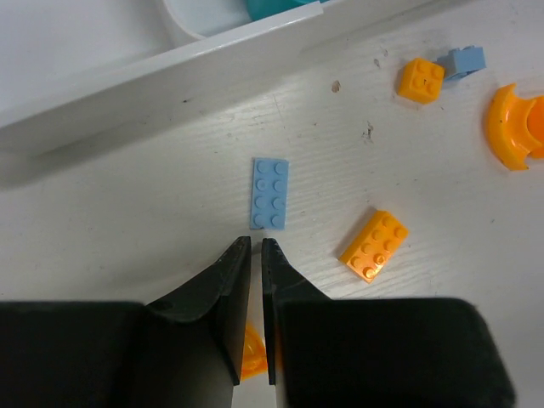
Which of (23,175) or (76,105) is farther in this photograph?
(23,175)

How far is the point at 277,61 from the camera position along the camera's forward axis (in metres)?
0.14

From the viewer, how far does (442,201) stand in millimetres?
170

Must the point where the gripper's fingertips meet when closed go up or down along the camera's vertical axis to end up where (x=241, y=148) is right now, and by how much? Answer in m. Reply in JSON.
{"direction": "up", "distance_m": 0.044}

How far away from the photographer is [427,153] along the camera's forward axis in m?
0.17

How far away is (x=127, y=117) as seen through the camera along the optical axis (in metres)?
0.14

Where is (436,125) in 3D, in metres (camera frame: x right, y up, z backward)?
(0.083, 0.042, -0.168)

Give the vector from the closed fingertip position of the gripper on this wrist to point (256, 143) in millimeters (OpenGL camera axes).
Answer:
(-2, 46, -3)

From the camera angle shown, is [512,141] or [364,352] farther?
[512,141]

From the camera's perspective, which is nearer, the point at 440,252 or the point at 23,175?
the point at 23,175

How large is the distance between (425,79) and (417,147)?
1.26 inches

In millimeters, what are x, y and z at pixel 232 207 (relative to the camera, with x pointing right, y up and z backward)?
(-19, 0, -152)

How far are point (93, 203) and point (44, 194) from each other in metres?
0.02

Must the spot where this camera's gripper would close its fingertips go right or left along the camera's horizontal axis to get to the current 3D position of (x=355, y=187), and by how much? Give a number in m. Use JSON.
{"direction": "right", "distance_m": 0.046}

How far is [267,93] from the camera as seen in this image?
15.2cm

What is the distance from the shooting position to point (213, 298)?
3.21 inches

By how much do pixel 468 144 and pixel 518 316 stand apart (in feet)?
0.33

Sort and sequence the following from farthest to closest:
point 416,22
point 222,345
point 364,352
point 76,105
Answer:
point 416,22 → point 76,105 → point 222,345 → point 364,352

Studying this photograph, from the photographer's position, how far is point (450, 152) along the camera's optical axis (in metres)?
0.17

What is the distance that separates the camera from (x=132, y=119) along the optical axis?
0.14 metres

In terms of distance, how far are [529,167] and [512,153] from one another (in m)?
0.02

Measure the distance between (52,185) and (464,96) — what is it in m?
0.20

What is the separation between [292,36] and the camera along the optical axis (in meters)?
0.12

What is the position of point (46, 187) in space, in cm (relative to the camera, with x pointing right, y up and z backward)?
(-9.5, 0.9, -13.8)

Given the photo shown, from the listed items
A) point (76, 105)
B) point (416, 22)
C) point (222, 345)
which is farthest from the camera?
point (416, 22)

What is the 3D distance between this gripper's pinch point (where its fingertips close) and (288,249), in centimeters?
1.5
